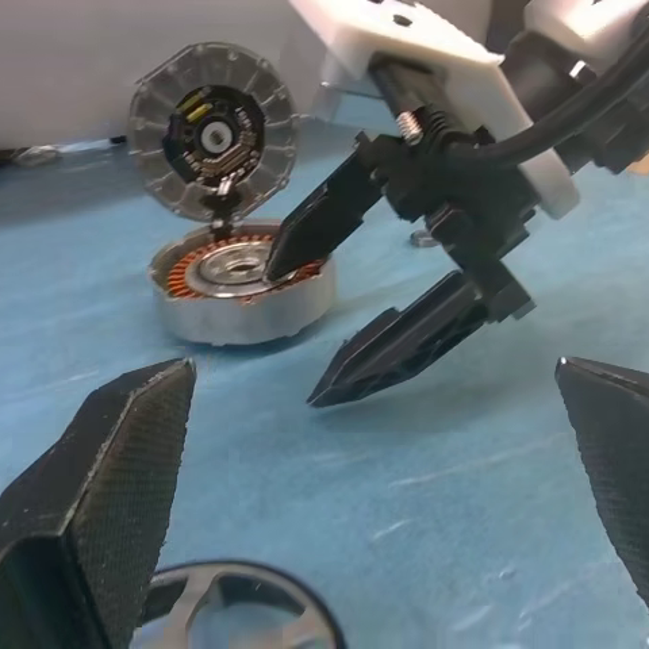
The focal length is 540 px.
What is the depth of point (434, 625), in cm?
13.7
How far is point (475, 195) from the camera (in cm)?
16.9
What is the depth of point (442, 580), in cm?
14.7
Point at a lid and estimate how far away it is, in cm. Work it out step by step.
Location: (211, 114)
Edges: (212, 43), (212, 218)
Apparent span = 218 - 43 = 175 px
True span ≈ 8.4 cm
Depth = focal length * true span / apparent span = 540 * 8.4 / 175 = 25.9 cm
